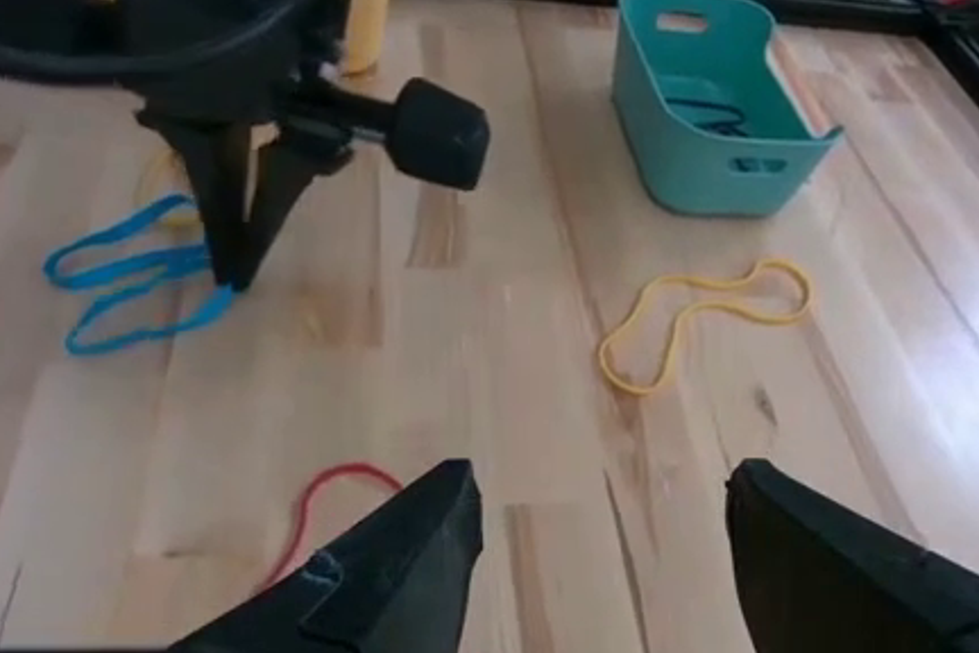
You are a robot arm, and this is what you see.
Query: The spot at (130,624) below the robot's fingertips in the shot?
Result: Yes.
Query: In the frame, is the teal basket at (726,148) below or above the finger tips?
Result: The teal basket at (726,148) appears above the finger tips in the frame.
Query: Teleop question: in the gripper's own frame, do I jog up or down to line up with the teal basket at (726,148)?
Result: It's up in the gripper's frame.
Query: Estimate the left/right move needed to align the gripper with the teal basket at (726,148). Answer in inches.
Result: Just about 3.2 in right.
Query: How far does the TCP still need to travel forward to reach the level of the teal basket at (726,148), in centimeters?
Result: Roughly 29.2 cm.
